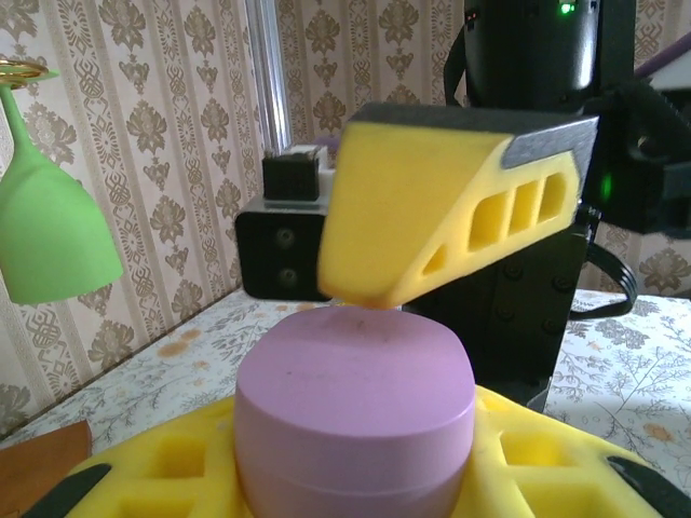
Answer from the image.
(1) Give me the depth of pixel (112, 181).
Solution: Approx. 549 millimetres
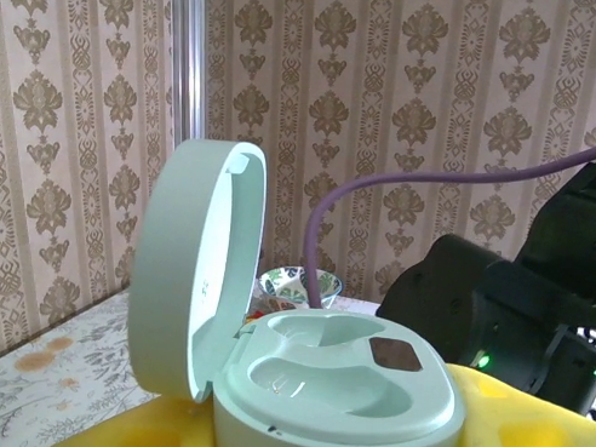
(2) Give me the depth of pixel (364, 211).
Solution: Approx. 797 millimetres
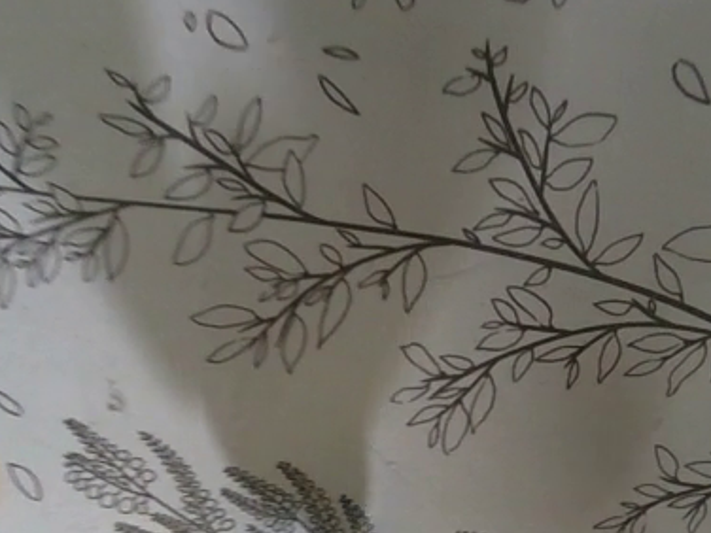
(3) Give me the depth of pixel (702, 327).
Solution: Approx. 90 millimetres
